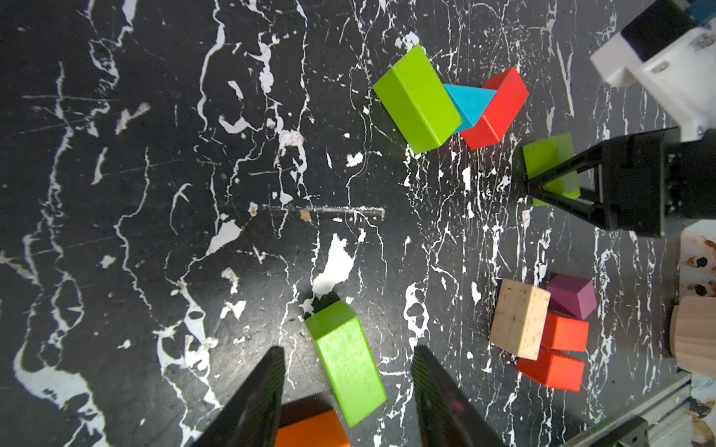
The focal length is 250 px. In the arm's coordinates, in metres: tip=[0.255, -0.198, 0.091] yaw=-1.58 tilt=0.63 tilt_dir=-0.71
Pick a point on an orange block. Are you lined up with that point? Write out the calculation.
Orange block: pixel (565, 332)
Where the gripper would land if lowered straight down: (299, 300)
Offset right in the picture ≈ 0.246 m
Offset up in the picture ≈ -0.051 m
Picture right, in the arm's axes = (cos(yaw), sin(yaw)) = (cos(-1.58), sin(-1.58)) = (-0.009, -1.000)
Picture up, in the arm's axes = (-sin(yaw), cos(yaw)) = (1.000, -0.009)
Move = offset right · picture right + offset up · picture up = 0.246 · (-0.009, -1.000) + (-0.051) · (1.000, -0.009) = (-0.053, -0.246) m
New position = tip + move = (0.255, -0.198) + (-0.053, -0.246) = (0.202, -0.444) m
Length of the move = √((-0.053)² + (-0.246)²) = 0.252 m
Lined up (within 0.02 m)? 0.252 ≥ 0.02, so no
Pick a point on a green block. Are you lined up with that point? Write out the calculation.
Green block: pixel (334, 326)
Where the gripper would land if lowered straight down: (299, 300)
Offset right in the picture ≈ 0.014 m
Offset up in the picture ≈ -0.009 m
Picture right, in the arm's axes = (cos(yaw), sin(yaw)) = (cos(-1.58), sin(-1.58)) = (-0.009, -1.000)
Picture up, in the arm's axes = (-sin(yaw), cos(yaw)) = (1.000, -0.009)
Move = offset right · picture right + offset up · picture up = 0.014 · (-0.009, -1.000) + (-0.009) · (1.000, -0.009) = (-0.009, -0.014) m
New position = tip + move = (0.255, -0.198) + (-0.009, -0.014) = (0.246, -0.212) m
Length of the move = √((-0.009)² + (-0.014)²) = 0.017 m
Lined up (within 0.02 m)? 0.017 < 0.02, so yes
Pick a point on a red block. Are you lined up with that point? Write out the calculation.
Red block: pixel (488, 132)
Where the gripper would land if lowered straight down: (299, 300)
Offset right in the picture ≈ 0.143 m
Offset up in the picture ≈ 0.114 m
Picture right, in the arm's axes = (cos(yaw), sin(yaw)) = (cos(-1.58), sin(-1.58)) = (-0.009, -1.000)
Picture up, in the arm's axes = (-sin(yaw), cos(yaw)) = (1.000, -0.009)
Move = offset right · picture right + offset up · picture up = 0.143 · (-0.009, -1.000) + 0.114 · (1.000, -0.009) = (0.113, -0.144) m
New position = tip + move = (0.255, -0.198) + (0.113, -0.144) = (0.368, -0.342) m
Length of the move = √(0.113² + (-0.144)²) = 0.183 m
Lined up (within 0.02 m)? 0.183 ≥ 0.02, so no
